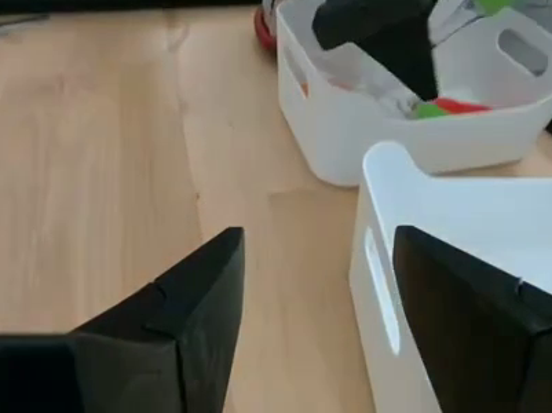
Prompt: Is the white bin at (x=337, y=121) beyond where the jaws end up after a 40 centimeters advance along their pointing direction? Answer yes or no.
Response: no

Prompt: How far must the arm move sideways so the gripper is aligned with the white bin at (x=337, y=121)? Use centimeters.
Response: 2.8 right

